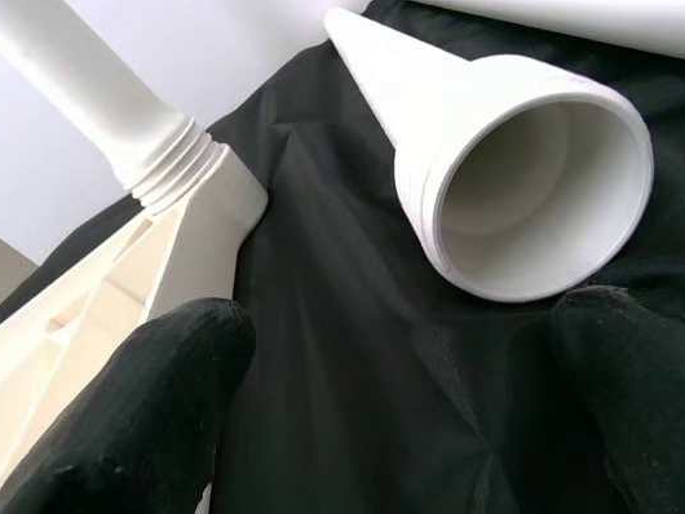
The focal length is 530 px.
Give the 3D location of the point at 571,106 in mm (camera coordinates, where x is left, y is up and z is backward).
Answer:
(-51, 33, -113)

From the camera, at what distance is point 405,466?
112 millimetres

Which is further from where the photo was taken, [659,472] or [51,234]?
[51,234]

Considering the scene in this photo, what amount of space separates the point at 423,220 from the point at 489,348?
3.4cm

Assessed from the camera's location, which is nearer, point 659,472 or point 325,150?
point 659,472

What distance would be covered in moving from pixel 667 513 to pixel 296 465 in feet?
0.299

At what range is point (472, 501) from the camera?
0.310ft

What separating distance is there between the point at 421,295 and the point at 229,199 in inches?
6.28

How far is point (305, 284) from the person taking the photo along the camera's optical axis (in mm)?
213

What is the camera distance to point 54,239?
55.8 cm

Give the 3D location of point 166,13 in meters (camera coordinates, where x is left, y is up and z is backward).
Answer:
(0.148, 0.205, -0.445)

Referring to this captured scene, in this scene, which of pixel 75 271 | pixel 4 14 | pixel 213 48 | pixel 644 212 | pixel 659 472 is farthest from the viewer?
pixel 213 48

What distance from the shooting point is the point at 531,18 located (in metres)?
0.207

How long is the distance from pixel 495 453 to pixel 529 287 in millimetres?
38

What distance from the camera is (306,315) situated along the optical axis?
19.2 centimetres

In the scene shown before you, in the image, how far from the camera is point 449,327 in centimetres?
13.0

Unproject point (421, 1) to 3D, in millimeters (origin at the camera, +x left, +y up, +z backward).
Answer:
(-54, 172, -350)

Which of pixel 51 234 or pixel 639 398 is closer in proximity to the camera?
pixel 639 398

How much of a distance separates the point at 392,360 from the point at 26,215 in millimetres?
531

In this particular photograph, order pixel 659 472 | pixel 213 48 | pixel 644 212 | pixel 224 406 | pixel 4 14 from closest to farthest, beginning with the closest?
pixel 659 472
pixel 224 406
pixel 644 212
pixel 4 14
pixel 213 48

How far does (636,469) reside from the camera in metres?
0.074

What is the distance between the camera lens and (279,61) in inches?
18.17

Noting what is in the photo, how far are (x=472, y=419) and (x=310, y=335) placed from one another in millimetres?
83
